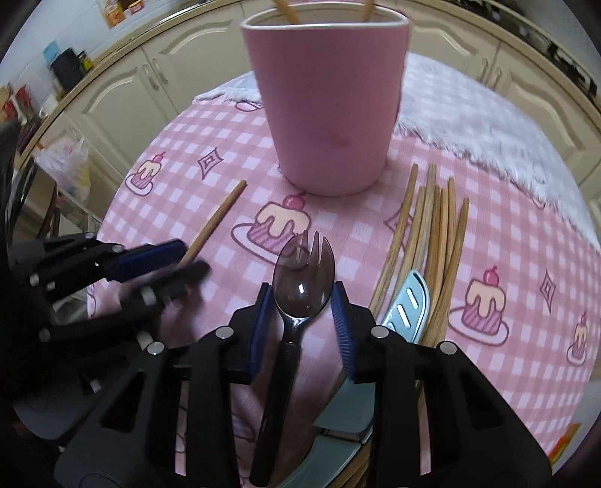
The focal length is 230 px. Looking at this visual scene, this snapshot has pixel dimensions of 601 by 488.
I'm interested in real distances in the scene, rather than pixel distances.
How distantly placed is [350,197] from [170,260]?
12.7 centimetres

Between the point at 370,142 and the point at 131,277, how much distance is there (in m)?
0.160

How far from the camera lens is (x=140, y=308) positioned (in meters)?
0.088

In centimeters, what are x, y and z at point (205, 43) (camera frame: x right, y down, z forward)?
(-39.5, -76.6, 64.9)

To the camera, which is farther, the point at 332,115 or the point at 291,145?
the point at 291,145

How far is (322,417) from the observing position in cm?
8.8

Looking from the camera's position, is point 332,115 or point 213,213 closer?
point 332,115

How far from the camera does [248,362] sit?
0.226 ft

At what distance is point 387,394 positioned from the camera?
0.162 feet

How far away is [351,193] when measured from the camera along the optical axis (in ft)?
0.490

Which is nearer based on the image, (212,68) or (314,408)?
(314,408)

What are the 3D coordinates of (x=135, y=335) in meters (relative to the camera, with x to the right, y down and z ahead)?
(-0.071, 0.045, 0.073)

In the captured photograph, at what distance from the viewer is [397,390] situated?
0.050 metres

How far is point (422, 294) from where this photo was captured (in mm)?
108

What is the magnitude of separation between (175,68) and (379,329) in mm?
1079

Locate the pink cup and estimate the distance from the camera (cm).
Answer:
(326, 94), 8.4 cm

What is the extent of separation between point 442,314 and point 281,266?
0.097 m

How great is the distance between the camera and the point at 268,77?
0.284 feet

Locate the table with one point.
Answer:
(506,244)

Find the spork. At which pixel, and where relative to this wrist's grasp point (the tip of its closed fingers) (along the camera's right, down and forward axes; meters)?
(304, 277), offset (0.000, -0.011, -0.006)

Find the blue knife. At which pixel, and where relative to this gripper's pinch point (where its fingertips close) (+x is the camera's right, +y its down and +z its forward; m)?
[407,300], offset (0.053, 0.000, -0.021)
